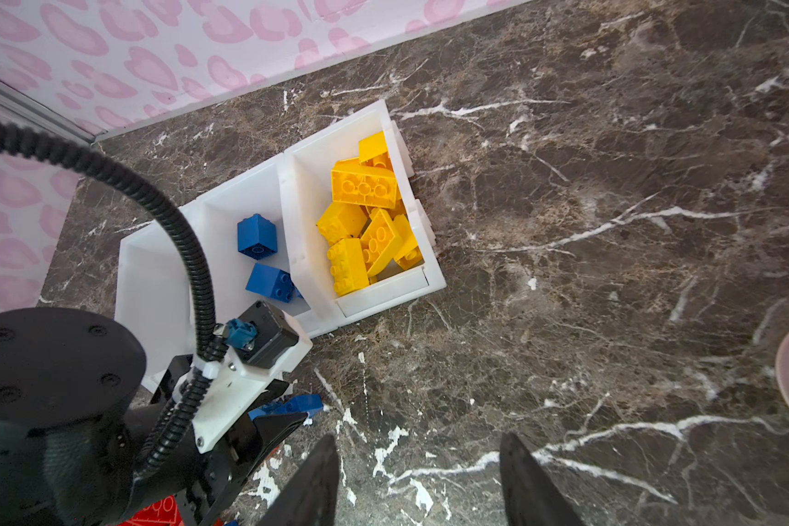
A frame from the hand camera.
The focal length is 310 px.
**So how far away from us is the yellow brick at (343, 254) in this picture?
[a] 58.8 centimetres
[b] 30.0 centimetres**
[b] 30.0 centimetres

**Does the yellow brick at (343, 254) stretch wider than 7 centimetres?
[a] Yes
[b] No**
[b] No

